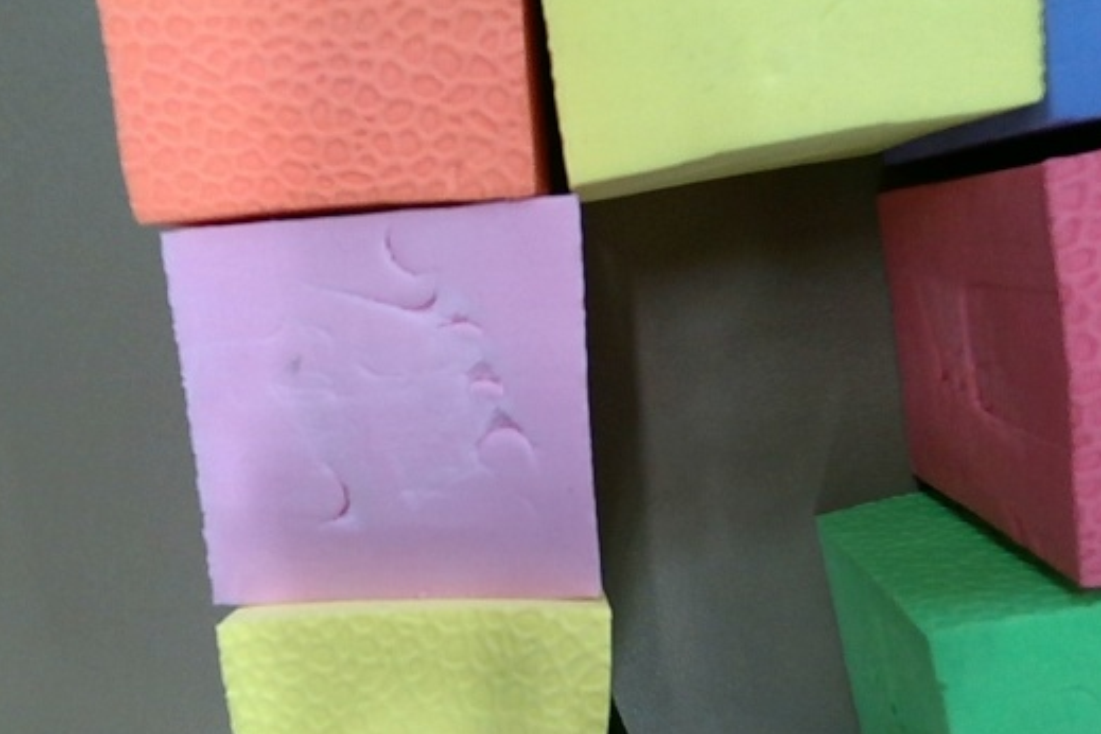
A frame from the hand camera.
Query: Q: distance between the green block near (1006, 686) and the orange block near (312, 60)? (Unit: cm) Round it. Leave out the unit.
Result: 13
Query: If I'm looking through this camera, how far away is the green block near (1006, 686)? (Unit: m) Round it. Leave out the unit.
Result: 0.12
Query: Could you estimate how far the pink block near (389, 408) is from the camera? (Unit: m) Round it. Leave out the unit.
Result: 0.12
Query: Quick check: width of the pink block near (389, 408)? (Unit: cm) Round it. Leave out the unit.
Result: 6
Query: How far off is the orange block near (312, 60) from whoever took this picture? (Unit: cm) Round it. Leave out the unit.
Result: 11
